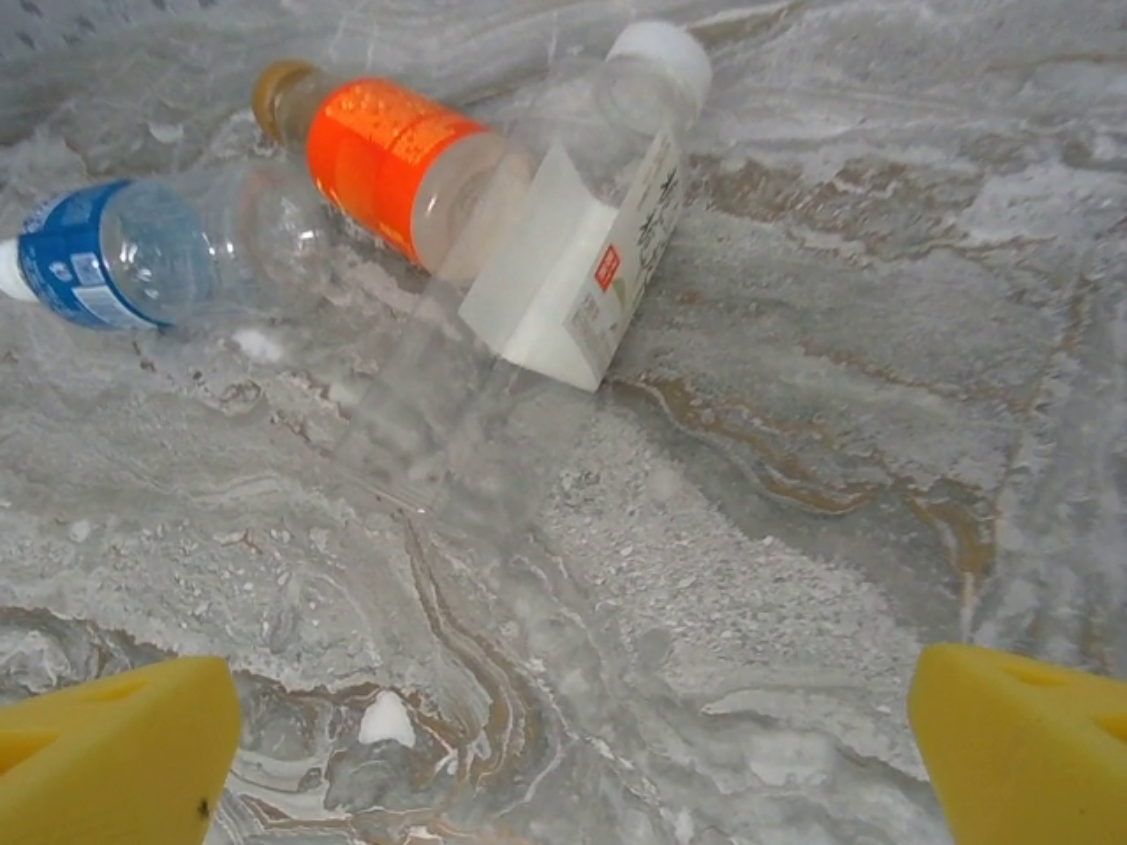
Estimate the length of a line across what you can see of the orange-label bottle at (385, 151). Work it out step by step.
Actual size ≈ 5.3 cm
Endpoints: (352, 216), (415, 94)
Size in pixels = √((415 - 352)² + (216 - 94)²) = 137 px
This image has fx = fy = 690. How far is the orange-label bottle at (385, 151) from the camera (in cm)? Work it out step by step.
Depth = focal length × actual size / size in pixels = 690 × 5.3 / 137 = 26.7 cm
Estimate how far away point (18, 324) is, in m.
0.370
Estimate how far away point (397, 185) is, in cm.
24.6
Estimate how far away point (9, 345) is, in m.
0.366
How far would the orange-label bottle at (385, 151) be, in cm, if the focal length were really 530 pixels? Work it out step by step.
Depth = focal length × actual size / size in pixels = 530 × 5.3 / 137 = 20.5 cm
